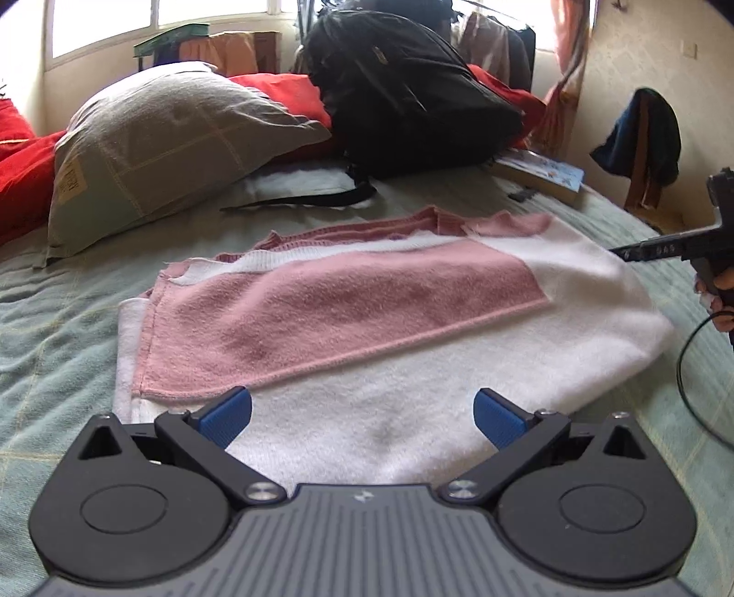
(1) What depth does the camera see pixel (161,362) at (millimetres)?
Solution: Approximately 193 millimetres.
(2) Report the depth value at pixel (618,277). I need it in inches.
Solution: 10.4 inches, roughly.
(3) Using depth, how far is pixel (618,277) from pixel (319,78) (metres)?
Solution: I'd say 0.523 metres.
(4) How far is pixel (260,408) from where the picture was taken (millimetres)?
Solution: That's 174 millimetres.
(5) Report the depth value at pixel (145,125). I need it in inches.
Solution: Somewhere near 14.4 inches.
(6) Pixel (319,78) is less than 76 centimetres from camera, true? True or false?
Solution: true
